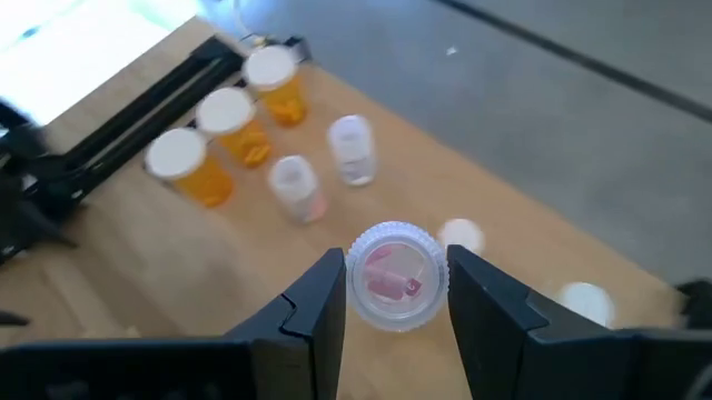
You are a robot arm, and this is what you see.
- Looking at the picture, what's the actual width of the white cap at x=176, y=153 (cm)?
= 5.0
- How far away from the viewer does the white cap at x=176, y=153 sit (cm)?
= 28.2
